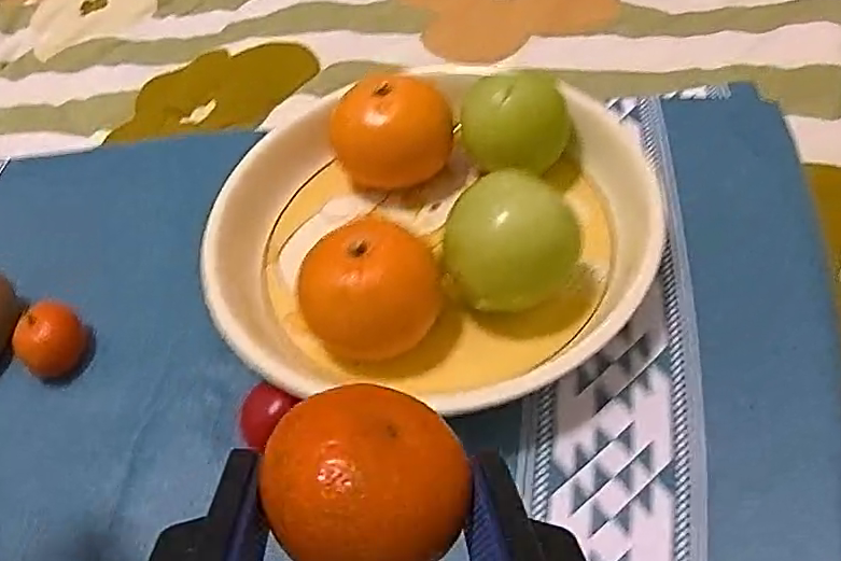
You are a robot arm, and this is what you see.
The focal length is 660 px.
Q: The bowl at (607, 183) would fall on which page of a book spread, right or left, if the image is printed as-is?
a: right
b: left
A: a
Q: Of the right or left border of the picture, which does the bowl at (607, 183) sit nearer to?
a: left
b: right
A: b
